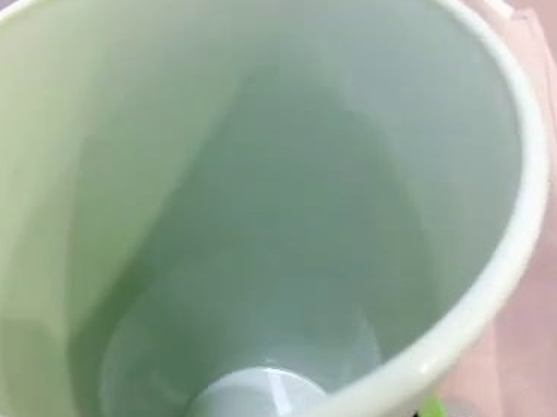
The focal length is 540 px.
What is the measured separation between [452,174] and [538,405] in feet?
0.420

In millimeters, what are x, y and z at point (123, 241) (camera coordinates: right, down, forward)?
(-37, 8, 128)

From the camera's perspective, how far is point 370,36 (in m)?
0.100

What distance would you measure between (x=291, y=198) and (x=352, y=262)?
0.86 inches

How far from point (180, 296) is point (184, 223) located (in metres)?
0.023

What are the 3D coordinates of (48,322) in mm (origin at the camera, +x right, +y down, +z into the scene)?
(-49, 25, 108)

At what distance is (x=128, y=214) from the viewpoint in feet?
0.413

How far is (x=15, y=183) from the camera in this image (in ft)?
0.323

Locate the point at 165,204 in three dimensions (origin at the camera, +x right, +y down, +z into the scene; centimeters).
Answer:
(-2.7, -0.1, 13.0)

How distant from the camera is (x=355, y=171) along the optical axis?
0.386ft

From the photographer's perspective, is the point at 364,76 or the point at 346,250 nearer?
the point at 364,76

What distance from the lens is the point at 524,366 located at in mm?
183

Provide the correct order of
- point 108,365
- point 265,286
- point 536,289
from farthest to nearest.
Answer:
point 536,289, point 265,286, point 108,365

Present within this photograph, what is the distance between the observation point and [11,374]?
8.6 centimetres

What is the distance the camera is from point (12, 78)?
94 mm

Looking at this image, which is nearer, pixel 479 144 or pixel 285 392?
pixel 479 144

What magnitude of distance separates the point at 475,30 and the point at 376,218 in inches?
2.03

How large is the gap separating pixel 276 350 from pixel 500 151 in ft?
0.350

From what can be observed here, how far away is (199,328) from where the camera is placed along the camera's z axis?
154 mm

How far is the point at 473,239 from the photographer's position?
0.085 m

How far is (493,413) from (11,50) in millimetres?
185

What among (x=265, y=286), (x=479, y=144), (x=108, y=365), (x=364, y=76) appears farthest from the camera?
(x=265, y=286)

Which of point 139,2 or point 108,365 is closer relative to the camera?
point 139,2
